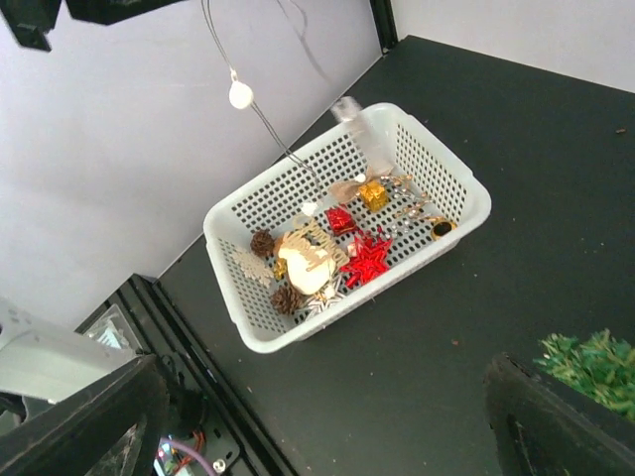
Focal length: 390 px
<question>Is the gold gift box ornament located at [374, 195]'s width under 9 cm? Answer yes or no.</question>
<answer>yes</answer>
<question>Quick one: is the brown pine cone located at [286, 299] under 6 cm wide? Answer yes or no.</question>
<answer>yes</answer>
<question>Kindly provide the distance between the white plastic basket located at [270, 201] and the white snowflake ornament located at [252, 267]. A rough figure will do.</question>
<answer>11 cm</answer>
